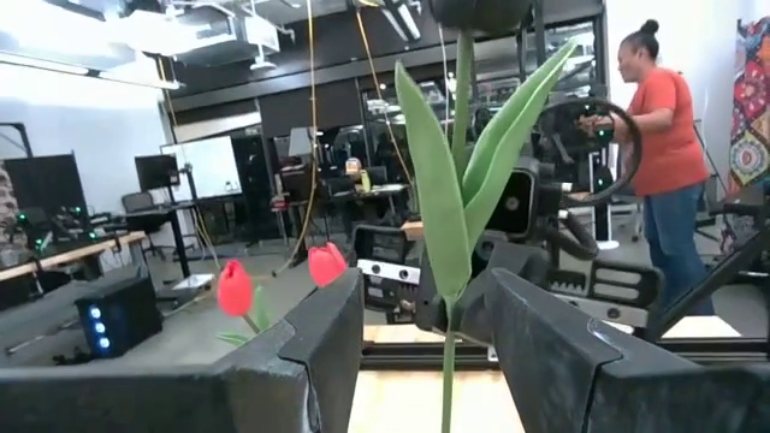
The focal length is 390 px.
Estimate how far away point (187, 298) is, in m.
3.893
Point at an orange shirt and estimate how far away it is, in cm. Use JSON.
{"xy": [671, 168], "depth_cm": 194.2}
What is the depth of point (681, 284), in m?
1.987
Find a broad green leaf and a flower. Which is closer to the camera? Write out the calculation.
Broad green leaf: pixel (439, 197), depth ~ 13.6 cm
Flower: pixel (236, 290), depth ~ 34.8 cm
Comparison: 13.6 < 34.8
Answer: broad green leaf
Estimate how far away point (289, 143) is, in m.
5.061
